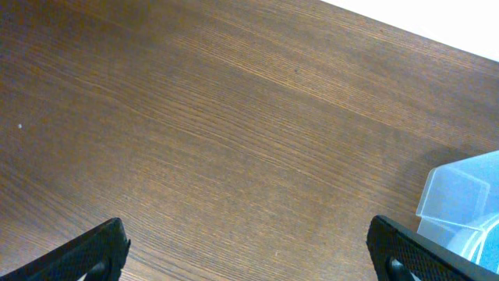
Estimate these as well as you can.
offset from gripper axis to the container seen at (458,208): right: 25 cm / down: 14 cm
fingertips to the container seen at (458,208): 33 cm
